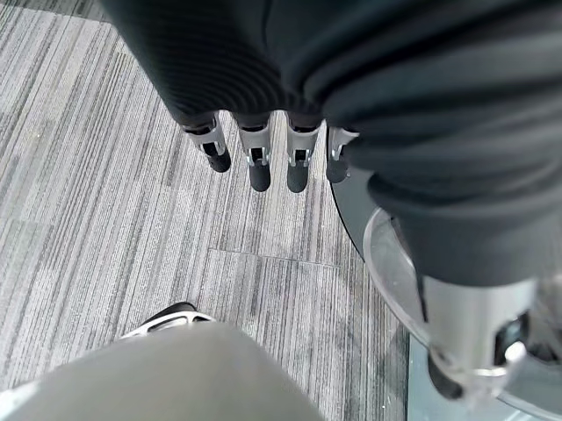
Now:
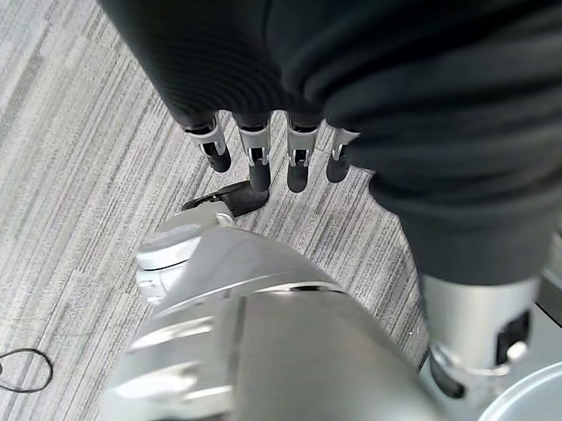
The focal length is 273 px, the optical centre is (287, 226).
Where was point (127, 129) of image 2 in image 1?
[18, 296]
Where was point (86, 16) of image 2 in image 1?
out of view
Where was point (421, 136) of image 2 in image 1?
on the gripper
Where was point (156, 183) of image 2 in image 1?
[62, 347]
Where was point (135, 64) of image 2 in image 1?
[18, 225]
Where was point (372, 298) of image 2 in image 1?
[332, 387]
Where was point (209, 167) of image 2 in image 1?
[122, 308]
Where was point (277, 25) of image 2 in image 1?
on the gripper
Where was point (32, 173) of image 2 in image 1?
out of view
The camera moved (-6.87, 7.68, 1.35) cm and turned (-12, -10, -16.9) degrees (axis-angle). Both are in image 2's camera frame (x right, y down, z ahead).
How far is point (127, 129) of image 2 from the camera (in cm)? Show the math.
Same point in image 1: (18, 296)
Lens distortion: small
Corrected for the turn = (18, 296) rotated by (12, 10, 16.9) degrees = (99, 170)
Parallax in y = 170 - 129 = 41 px
Pixels from centre = 170 - 226 = -56 px
Depth = (focal length · move down - pixels from centre · move ahead) / parallax = (273 · 7.68 - (-56) · 1.35) / 41 = (2096.64 - (-75.6)) / 41 = 2172.24 / 41 = 53.0 cm
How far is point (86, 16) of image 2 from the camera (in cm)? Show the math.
Same point in image 1: out of view, so can't triangulate
Estimated depth ≈ 52.6 cm
